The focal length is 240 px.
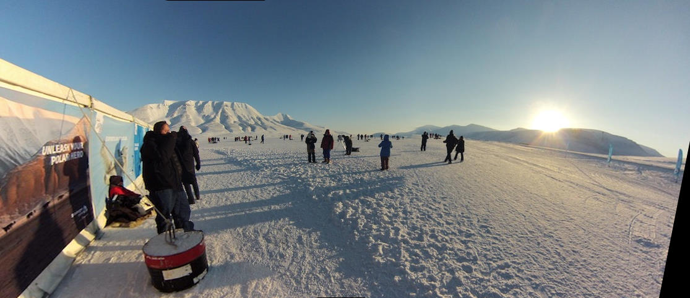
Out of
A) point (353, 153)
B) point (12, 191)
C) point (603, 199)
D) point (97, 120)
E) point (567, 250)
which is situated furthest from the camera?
point (353, 153)

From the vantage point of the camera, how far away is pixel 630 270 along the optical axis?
11.5 ft

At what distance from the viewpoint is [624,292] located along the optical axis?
308 cm

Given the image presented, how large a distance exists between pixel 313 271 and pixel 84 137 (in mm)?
4982

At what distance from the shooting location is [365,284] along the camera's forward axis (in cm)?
327

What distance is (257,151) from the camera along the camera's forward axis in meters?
21.7

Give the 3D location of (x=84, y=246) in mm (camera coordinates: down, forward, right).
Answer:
(1681, 4059, -4466)

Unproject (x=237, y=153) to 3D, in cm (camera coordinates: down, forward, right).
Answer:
(36, 2097, -948)

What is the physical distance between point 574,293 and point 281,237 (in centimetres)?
451

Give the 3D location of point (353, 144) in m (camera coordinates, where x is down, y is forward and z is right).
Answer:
(-0.61, 31.33, 1.15)

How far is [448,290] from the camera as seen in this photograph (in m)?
3.13

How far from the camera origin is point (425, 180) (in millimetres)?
9133

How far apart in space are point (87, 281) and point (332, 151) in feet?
58.4

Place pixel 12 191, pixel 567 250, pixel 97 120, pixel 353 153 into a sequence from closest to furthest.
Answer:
pixel 12 191 → pixel 567 250 → pixel 97 120 → pixel 353 153

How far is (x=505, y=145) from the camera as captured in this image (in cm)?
3656

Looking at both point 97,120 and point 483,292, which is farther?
point 97,120

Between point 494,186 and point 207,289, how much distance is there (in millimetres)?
8692

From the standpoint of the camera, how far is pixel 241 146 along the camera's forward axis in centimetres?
3000

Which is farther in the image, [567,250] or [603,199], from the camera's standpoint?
[603,199]

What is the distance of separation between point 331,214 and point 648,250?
585 centimetres

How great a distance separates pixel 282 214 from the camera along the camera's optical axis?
581 cm

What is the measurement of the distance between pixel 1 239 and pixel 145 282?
145 cm

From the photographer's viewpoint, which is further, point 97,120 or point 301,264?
point 97,120
